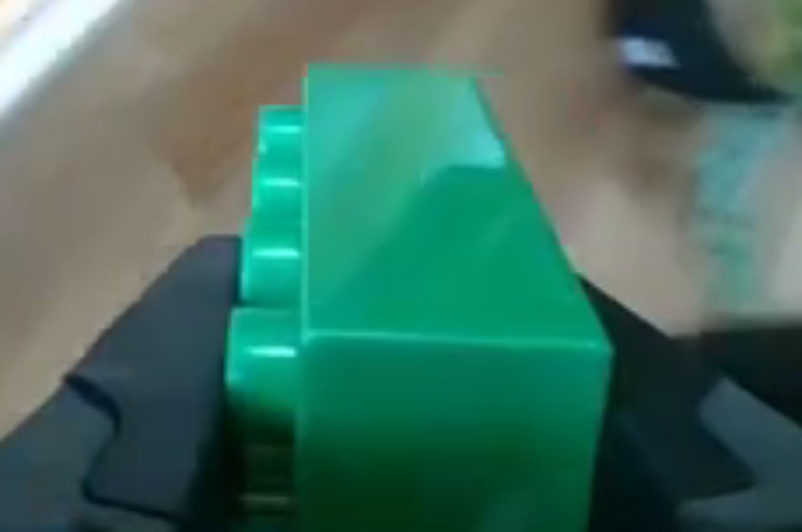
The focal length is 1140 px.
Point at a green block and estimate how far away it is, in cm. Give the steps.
Position in the image: (418, 351)
Endpoints: (232, 395), (604, 395)
Apparent size = 604 − 232 = 372 px
True size ≈ 2.4 cm
Depth = focal length × true size / apparent size = 1140 × 2.4 / 372 = 7.4 cm
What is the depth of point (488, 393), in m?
0.071
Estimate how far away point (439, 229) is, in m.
0.087
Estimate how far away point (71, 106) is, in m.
0.310
